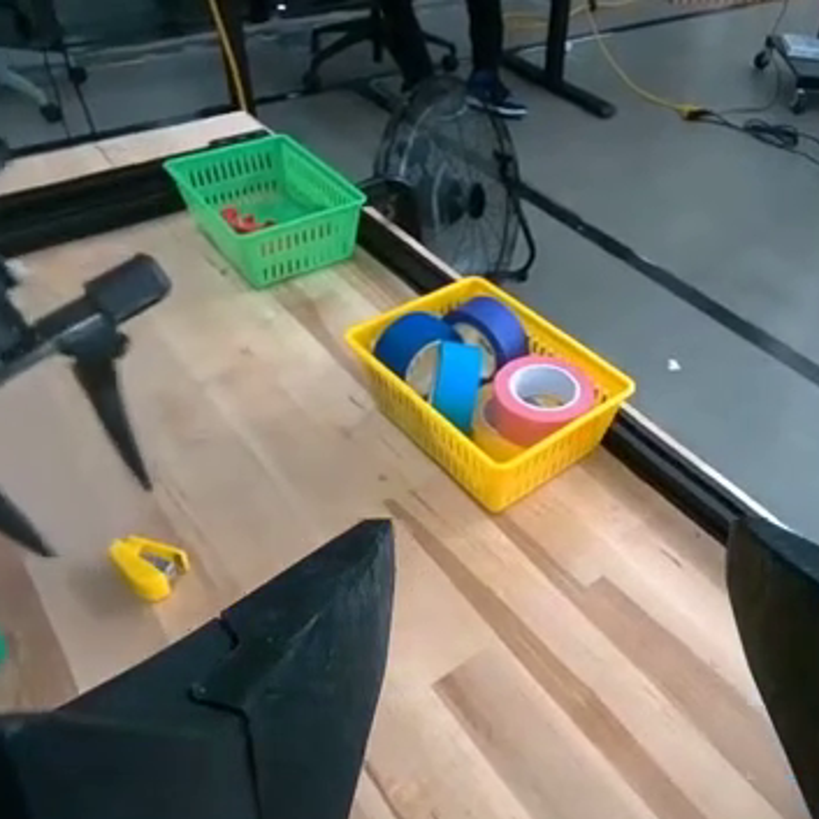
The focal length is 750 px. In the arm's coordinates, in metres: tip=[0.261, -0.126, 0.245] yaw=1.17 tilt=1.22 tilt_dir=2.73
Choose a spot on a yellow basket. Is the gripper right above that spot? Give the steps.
Yellow basket: at (499, 483)
Going straight down, the gripper lands: below the image
Error right in the image ≈ -0.009 m
Error up in the image ≈ 0.218 m
Image right, in the arm's axes = (cos(yaw), sin(yaw)) = (cos(1.17), sin(1.17)) = (0.390, 0.921)
Image up, in the arm's axes = (-sin(yaw), cos(yaw)) = (-0.921, 0.390)
Move = error right × image right + error up × image up = -0.009 × (0.390, 0.921) + 0.218 × (-0.921, 0.390) = (-0.204, 0.077) m
Goal = tip + move = (0.261, -0.126) + (-0.204, 0.077) = (0.057, -0.049) m
Distance to move = √((-0.204)² + 0.077²) = 0.218 m
Lined up (within 0.02 m)? 0.218 ≥ 0.02, so no
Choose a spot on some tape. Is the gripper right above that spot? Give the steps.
Tape: at (541, 386)
Going straight down, the gripper lands: below the image
Error right in the image ≈ 0.016 m
Error up in the image ≈ 0.287 m
Image right, in the arm's axes = (cos(yaw), sin(yaw)) = (cos(1.17), sin(1.17)) = (0.390, 0.921)
Image up, in the arm's axes = (-sin(yaw), cos(yaw)) = (-0.921, 0.390)
Move = error right × image right + error up × image up = 0.016 × (0.390, 0.921) + 0.287 × (-0.921, 0.390) = (-0.258, 0.127) m
Goal = tip + move = (0.261, -0.126) + (-0.258, 0.127) = (0.003, 0.001) m
Distance to move = √((-0.258)² + 0.127²) = 0.288 m
Lined up (within 0.02 m)? 0.288 ≥ 0.02, so no
